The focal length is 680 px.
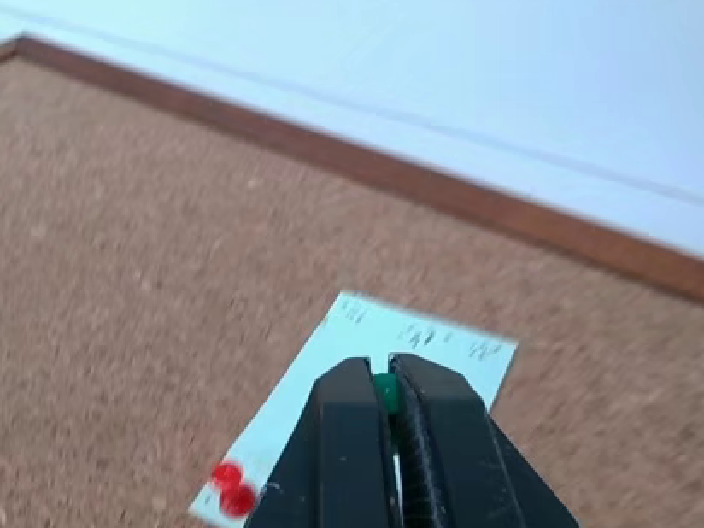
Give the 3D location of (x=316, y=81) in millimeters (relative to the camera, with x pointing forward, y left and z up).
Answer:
(295, 16, 78)

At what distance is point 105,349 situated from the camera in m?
0.18

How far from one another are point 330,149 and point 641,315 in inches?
4.76

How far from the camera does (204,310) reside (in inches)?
7.43

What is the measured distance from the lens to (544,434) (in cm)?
15.2

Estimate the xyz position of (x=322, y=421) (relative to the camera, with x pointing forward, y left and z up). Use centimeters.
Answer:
(7.5, 0.3, -1.8)

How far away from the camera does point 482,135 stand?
256 millimetres

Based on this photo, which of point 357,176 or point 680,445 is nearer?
point 680,445

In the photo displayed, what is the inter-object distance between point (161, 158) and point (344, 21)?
0.453 ft

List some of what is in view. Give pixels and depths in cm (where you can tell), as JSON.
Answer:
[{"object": "green pushpin", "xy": [387, 395]}, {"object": "green note", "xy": [351, 332], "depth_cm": 18.0}]

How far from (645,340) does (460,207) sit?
7.1 cm

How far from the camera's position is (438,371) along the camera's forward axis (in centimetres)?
9.1

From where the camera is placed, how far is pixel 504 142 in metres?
0.25

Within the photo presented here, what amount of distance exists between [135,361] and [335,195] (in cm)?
9.0

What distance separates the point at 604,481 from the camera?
14.2 centimetres

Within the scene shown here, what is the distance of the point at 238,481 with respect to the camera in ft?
0.46

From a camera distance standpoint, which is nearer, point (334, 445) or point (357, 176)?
point (334, 445)

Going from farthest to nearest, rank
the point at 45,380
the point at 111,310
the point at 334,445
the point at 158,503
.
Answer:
the point at 111,310 → the point at 45,380 → the point at 158,503 → the point at 334,445
